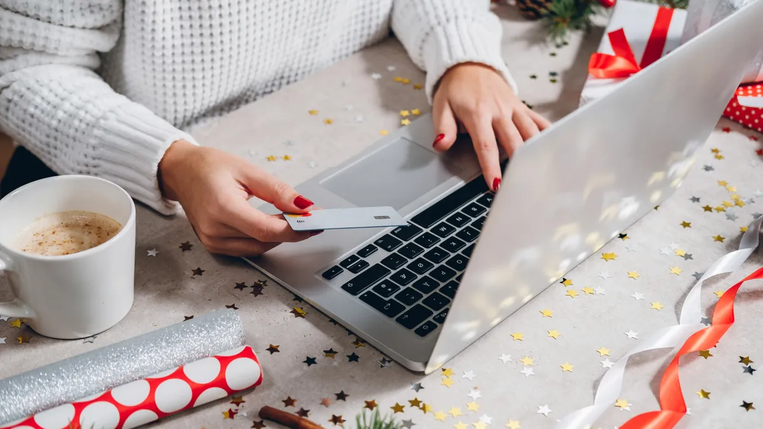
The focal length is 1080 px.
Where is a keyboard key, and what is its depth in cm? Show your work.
Location: (450, 203)
Opposite edges: (416, 224), (484, 182)
Size in pixels = √((484 - 416)² + (224 - 182)²) = 80 px
Physical size ≈ 6.3 cm
Distance = focal length · physical size / size in pixels = 1080 · 6.3 / 80 = 85.0 cm
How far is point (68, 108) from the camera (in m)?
0.857
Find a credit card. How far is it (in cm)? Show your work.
Location: (346, 219)
Opposite edges: (286, 220), (402, 217)
Size in pixels = √((402 - 286)² + (220 - 217)²) = 116 px
Physical size ≈ 8.2 cm
Distance = focal length · physical size / size in pixels = 1080 · 8.2 / 116 = 76.3 cm
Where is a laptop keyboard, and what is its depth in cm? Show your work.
Location: (419, 260)
Opposite edges: (372, 306), (489, 192)
Size in pixels = √((489 - 372)² + (306 - 192)²) = 163 px
Physical size ≈ 11.8 cm
Distance = focal length · physical size / size in pixels = 1080 · 11.8 / 163 = 78.2 cm
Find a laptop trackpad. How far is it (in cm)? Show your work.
Location: (390, 177)
Opposite edges: (322, 185), (459, 167)
Size in pixels = √((459 - 322)² + (185 - 167)²) = 138 px
Physical size ≈ 11.3 cm
Distance = focal length · physical size / size in pixels = 1080 · 11.3 / 138 = 88.4 cm
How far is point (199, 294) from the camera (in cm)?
77.1
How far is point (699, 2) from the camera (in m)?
0.944
